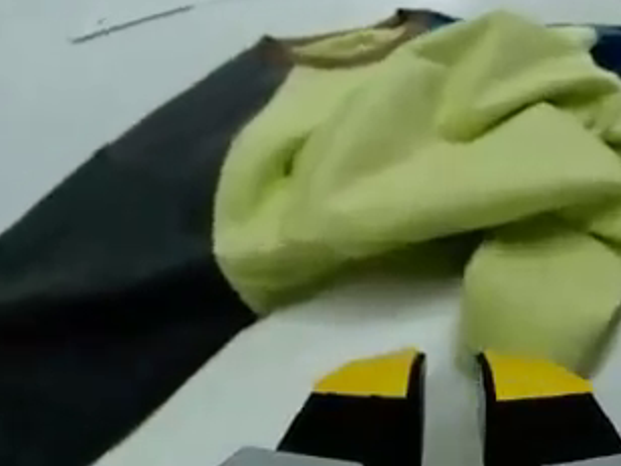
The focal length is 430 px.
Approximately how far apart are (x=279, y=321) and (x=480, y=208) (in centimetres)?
8.0

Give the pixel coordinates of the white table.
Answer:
[89,1]

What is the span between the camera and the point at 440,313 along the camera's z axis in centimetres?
14.3

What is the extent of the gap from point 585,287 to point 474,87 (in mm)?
109

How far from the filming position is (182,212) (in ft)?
0.60

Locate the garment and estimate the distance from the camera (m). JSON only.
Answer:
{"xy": [432, 172], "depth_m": 0.151}

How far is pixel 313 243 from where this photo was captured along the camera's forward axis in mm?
139

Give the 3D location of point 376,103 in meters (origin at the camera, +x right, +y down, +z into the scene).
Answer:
(0.026, -0.053, 0.170)

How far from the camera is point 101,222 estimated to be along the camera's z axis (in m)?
0.18

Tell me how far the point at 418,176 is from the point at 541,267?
55 mm

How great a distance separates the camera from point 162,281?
15.5 centimetres

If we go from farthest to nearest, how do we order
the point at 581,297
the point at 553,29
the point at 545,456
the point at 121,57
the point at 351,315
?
1. the point at 121,57
2. the point at 553,29
3. the point at 351,315
4. the point at 581,297
5. the point at 545,456

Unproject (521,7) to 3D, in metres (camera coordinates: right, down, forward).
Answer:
(0.209, -0.237, 0.358)

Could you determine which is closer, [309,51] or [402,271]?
[402,271]

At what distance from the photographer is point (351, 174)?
5.97 inches

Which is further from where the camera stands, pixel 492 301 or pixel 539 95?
pixel 539 95

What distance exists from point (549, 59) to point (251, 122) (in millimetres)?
164

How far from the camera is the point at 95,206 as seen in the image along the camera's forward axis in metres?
0.19

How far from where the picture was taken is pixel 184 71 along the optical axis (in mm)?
280
